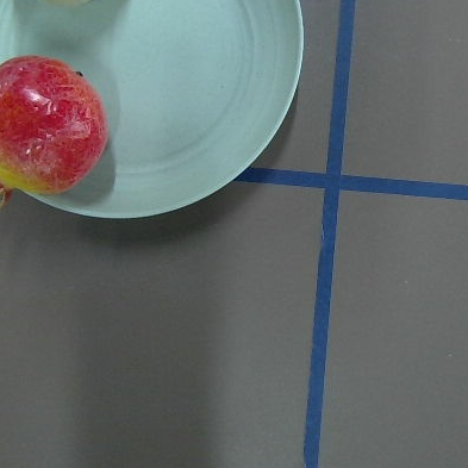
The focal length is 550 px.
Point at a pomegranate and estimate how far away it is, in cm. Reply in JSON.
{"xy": [35, 118], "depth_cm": 29.9}
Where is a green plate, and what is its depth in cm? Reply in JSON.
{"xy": [188, 43], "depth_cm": 37.6}
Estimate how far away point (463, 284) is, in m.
0.375
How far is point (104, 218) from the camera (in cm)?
37.4
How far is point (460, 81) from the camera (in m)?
0.382
